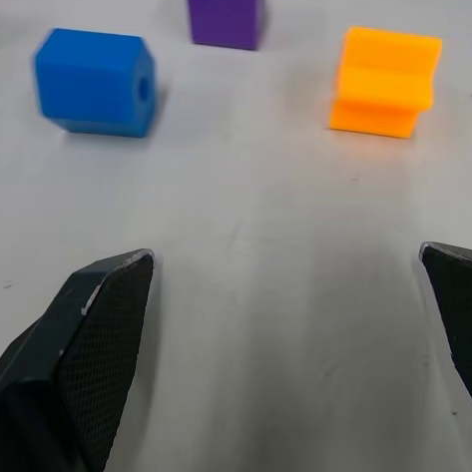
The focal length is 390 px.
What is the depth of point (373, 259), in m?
0.114
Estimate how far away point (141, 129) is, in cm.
13.1
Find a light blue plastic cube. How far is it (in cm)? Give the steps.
Location: (94, 77)
Opposite edges: (36, 78), (155, 87)
Size in the image = sqrt((155 - 36)**2 + (87 - 78)**2) = 119 px
Actual size ~ 3.7 cm
Depth = focal length * actual size / size in the image = 390 * 3.7 / 119 = 12.1 cm
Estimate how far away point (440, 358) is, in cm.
9.8
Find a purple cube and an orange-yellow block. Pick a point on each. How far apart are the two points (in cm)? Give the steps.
Purple cube: pixel (225, 18), depth ~ 15.7 cm
Orange-yellow block: pixel (386, 67), depth ~ 12.9 cm
Gap across the image ~ 6.4 cm
Depth gap = 15.7 - 12.9 = 2.8 cm
Distance = sqrt(gap across the image**2 + depth gap**2) = sqrt(6.4**2 + 2.8**2) = 7.0 cm
